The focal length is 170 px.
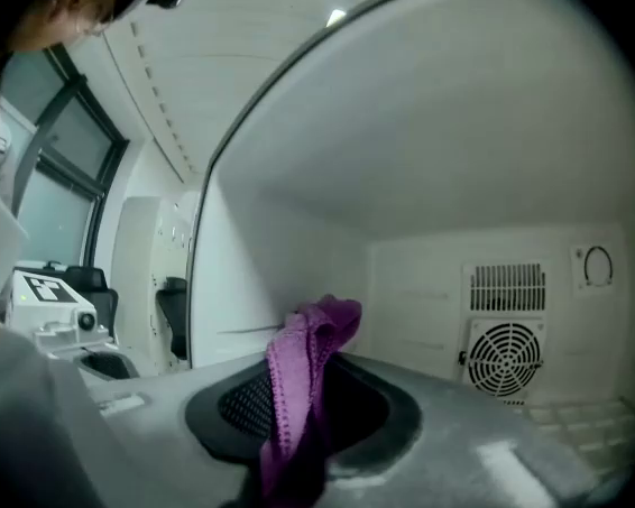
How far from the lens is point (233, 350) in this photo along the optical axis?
94 millimetres

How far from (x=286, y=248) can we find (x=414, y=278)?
157mm

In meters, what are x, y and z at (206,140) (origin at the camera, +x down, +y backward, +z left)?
(-1.481, -1.730, 1.381)

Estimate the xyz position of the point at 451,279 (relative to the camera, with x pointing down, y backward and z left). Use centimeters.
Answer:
(2.6, -16.1, -15.0)

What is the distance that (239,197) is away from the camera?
104 mm

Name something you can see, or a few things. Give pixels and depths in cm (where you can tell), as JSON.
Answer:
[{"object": "purple cloth", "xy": [307, 353], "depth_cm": 7.8}, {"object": "round fan grille", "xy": [505, 360]}]

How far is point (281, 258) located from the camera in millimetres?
125

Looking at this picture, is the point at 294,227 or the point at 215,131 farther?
the point at 215,131

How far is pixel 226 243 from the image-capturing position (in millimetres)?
99

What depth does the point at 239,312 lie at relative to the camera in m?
0.100

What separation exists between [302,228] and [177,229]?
2058 millimetres

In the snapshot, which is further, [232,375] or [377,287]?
[377,287]

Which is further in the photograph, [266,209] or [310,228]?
[310,228]

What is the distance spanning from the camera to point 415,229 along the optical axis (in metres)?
0.172

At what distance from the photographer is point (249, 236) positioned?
10.9 centimetres

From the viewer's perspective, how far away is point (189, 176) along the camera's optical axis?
88.28 inches

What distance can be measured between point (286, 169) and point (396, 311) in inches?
7.77

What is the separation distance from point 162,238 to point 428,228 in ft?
6.089
